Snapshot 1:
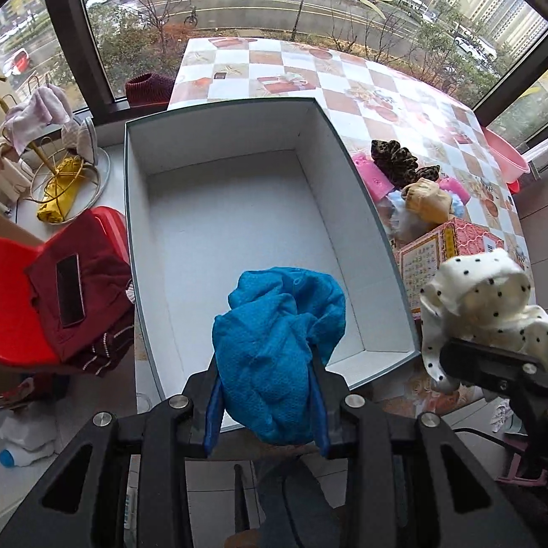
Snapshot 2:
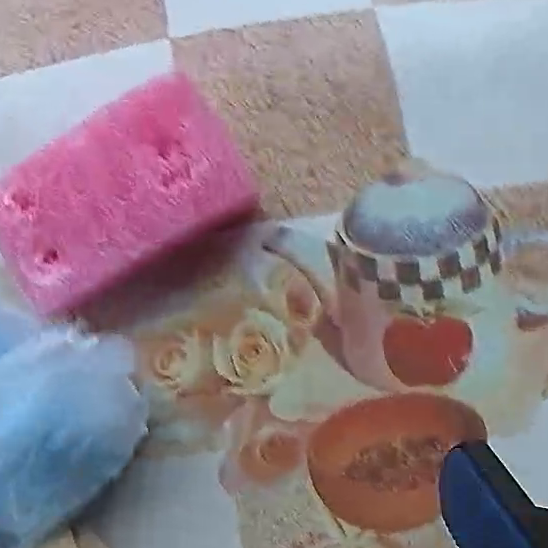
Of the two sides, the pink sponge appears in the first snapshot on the right.
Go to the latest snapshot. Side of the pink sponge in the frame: left.
